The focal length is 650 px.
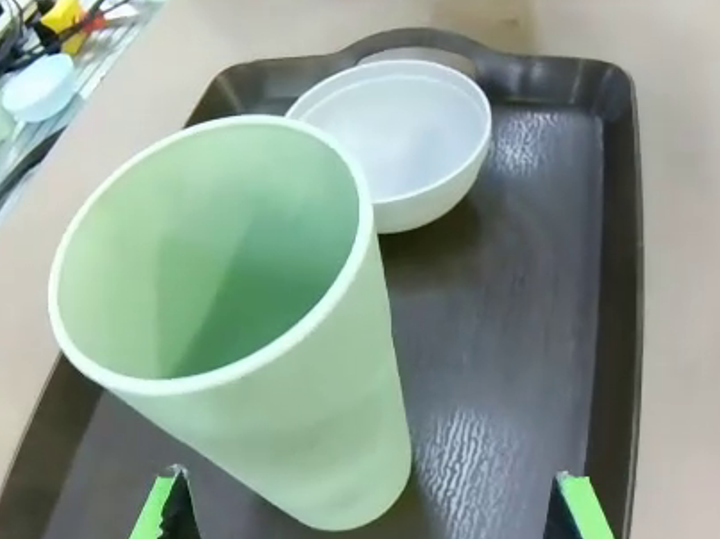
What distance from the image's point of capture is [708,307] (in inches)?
11.57

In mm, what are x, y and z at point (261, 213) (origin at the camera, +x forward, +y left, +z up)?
(206, 31, 18)

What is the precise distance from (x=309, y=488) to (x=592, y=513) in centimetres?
11.0

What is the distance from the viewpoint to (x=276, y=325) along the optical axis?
0.821ft

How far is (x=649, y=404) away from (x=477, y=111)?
0.17 metres

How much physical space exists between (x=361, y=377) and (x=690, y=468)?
17.5 centimetres

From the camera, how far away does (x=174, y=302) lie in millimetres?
212

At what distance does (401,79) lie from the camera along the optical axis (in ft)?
1.20

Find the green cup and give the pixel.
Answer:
(238, 347)

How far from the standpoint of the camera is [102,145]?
1.585 ft

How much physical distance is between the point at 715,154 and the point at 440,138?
0.562 ft

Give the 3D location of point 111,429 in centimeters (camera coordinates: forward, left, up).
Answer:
(31.8, 13.1, -8.3)

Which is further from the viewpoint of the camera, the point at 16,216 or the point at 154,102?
the point at 154,102

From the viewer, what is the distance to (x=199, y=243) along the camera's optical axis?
0.21 metres

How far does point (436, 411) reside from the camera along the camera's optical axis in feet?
0.94

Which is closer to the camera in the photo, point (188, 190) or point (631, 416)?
point (188, 190)

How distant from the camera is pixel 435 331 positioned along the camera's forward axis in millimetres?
313

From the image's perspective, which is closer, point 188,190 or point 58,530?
point 188,190
